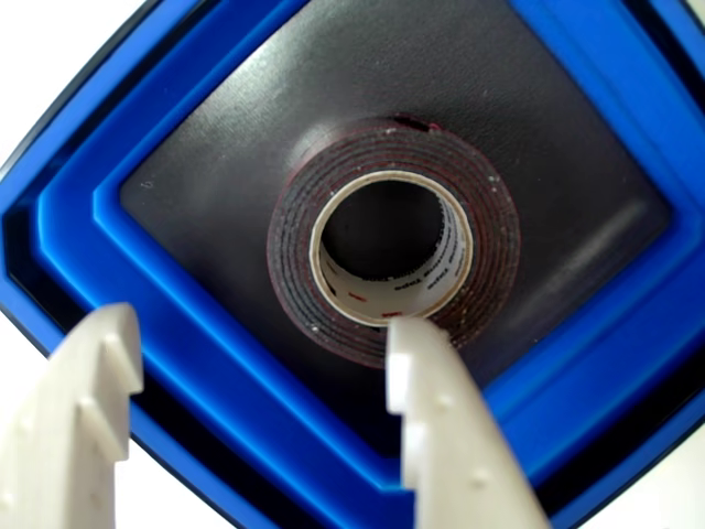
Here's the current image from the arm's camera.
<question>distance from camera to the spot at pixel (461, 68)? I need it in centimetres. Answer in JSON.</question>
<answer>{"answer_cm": 13.3}</answer>
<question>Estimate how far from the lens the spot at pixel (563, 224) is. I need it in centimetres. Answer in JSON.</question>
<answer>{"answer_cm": 14.4}</answer>
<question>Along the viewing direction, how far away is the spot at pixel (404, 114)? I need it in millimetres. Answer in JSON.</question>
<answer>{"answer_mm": 137}</answer>
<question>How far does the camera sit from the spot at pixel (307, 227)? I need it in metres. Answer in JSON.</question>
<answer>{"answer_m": 0.121}</answer>
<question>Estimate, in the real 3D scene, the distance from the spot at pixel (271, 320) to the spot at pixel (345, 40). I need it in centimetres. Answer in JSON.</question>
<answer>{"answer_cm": 8.7}</answer>
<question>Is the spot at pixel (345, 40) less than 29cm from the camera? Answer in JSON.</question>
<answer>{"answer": true}</answer>
